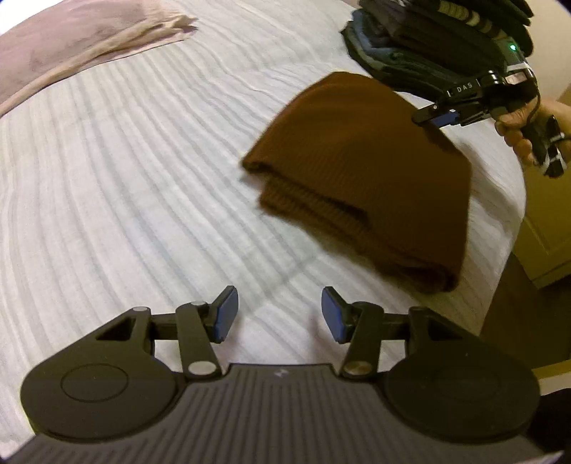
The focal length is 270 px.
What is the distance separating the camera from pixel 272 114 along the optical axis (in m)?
0.305

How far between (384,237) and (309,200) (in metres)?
0.075

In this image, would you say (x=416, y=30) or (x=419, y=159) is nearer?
(x=419, y=159)

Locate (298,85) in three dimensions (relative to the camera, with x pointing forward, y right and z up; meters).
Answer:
(0.349, 0.018, 0.225)

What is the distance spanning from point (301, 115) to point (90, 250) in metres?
0.251

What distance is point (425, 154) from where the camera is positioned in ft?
0.897

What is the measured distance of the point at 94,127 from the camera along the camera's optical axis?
0.243m

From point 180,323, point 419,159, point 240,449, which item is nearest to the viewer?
point 240,449

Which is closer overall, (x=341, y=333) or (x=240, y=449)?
(x=240, y=449)

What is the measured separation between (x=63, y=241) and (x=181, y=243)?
0.123 m

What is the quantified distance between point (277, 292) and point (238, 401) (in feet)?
0.527

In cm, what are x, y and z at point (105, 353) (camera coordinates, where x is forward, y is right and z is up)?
(5.8, -5.2, -3.4)

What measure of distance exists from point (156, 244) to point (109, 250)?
45 mm

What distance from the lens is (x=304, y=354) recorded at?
193 mm

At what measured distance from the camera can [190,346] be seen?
0.073 meters

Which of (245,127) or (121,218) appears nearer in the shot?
(121,218)

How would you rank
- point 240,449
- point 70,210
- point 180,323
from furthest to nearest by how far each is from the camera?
point 70,210
point 180,323
point 240,449

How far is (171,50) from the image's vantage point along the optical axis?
33.3 cm

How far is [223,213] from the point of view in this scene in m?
0.232

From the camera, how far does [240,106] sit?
0.301 meters

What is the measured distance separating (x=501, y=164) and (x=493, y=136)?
0.133 m

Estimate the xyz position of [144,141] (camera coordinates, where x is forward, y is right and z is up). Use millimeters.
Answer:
(249, -155, 105)

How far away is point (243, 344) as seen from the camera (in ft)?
0.616
